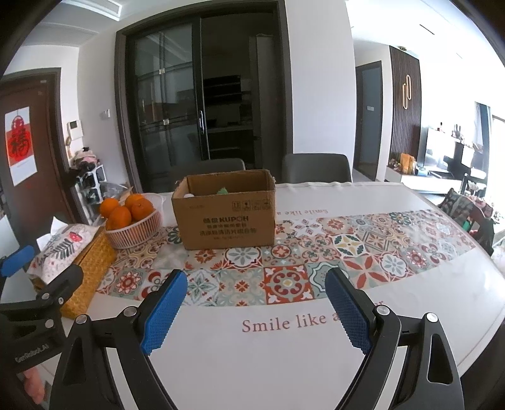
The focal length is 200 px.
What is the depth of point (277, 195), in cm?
73.8
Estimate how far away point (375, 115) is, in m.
2.416
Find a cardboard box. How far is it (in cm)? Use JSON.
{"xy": [239, 218], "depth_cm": 42.8}
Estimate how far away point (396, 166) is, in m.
2.149
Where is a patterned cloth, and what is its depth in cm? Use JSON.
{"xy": [379, 249], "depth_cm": 42.8}
